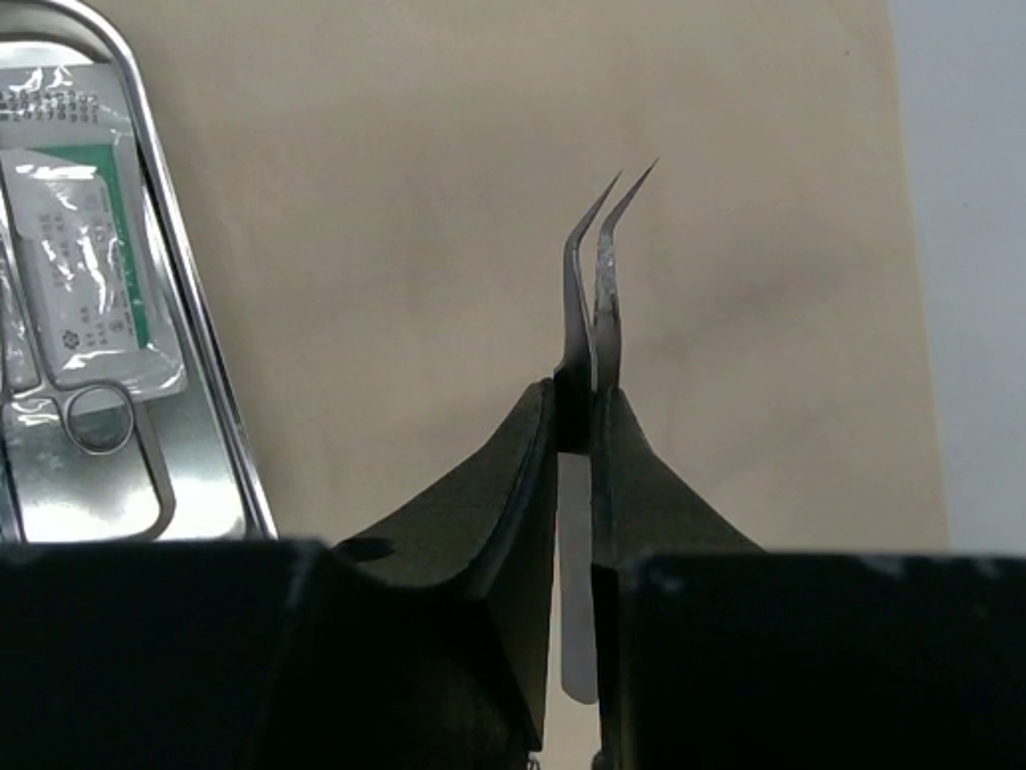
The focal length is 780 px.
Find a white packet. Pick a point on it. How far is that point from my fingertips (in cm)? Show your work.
Where the fingertips would meet: at (582, 400), depth ≈ 14.9 cm
White packet: at (60, 122), depth ≈ 28.2 cm
Ahead = object depth − fingertip depth = 28.2 − 14.9 = 13.3 cm
Right of the fingertips ≈ -19.6 cm
Down from the fingertips ≈ -8.6 cm
Straight-line distance = √(ahead² + right² + down²) = √(13.3² + (-19.6)² + (-8.6)²) = 25.2 cm
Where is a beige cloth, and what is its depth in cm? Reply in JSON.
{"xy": [395, 118], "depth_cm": 34.8}
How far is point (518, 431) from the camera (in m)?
0.12
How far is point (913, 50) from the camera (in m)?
0.52
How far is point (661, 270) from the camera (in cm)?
43.1
